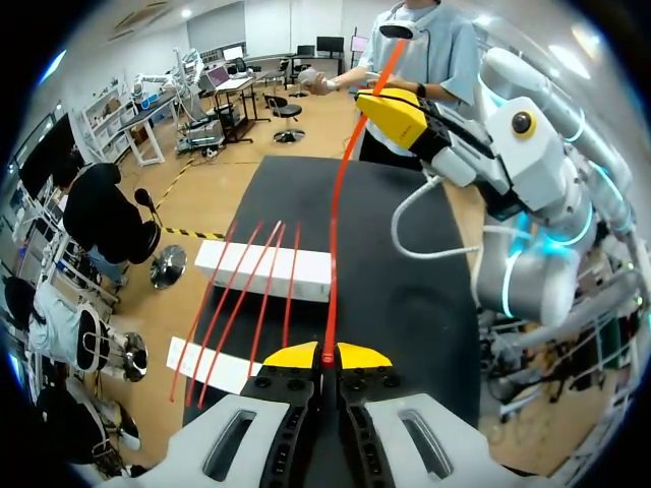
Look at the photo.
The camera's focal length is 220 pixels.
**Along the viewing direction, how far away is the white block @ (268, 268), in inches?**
15.1 in

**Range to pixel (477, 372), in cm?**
37.5 cm

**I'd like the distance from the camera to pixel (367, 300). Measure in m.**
0.475 m

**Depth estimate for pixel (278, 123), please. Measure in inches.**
97.0 in

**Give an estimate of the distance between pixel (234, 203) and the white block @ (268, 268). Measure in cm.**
151.8 cm

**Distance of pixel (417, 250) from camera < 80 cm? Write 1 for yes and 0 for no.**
1

